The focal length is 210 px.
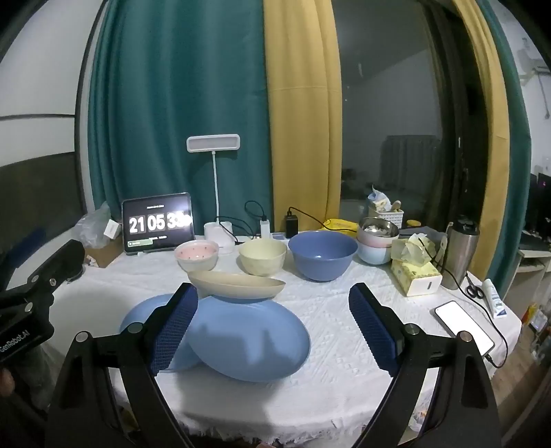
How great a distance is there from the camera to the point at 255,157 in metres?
0.65

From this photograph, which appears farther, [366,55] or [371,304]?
[366,55]

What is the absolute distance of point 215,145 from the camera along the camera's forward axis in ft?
1.83

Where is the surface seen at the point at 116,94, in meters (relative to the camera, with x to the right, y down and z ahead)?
(-0.572, -0.477, 0.503)

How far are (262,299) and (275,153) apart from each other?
43.1 centimetres

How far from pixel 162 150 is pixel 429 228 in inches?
36.02

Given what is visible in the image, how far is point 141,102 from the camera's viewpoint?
1.718ft

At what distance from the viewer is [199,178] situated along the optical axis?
2.174 feet

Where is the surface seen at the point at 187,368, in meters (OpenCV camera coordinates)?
(-0.123, 0.204, 0.235)

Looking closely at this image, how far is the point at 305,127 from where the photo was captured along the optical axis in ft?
1.85

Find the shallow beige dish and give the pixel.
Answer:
(238, 284)

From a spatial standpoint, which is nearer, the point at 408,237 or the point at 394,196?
the point at 408,237

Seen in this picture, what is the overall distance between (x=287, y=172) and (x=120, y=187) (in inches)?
25.59

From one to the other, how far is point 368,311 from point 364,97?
107.4 cm

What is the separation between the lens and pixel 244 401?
0.674 ft

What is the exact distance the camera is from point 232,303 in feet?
1.19

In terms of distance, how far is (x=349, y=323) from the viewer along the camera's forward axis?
34.3 centimetres

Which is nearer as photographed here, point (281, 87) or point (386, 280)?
point (386, 280)
